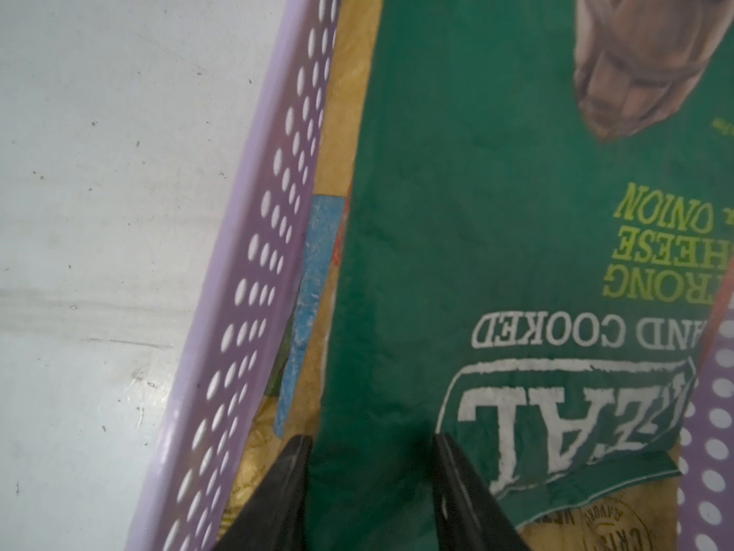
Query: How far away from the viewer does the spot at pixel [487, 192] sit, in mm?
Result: 94 millimeters
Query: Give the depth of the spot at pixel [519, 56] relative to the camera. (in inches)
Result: 3.6 inches
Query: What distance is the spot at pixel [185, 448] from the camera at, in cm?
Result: 9.2 centimeters
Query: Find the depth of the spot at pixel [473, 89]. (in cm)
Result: 8.8 centimeters
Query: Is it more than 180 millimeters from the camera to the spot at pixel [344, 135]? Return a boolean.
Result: False
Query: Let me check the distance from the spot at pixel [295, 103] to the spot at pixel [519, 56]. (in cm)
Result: 7.2 centimeters
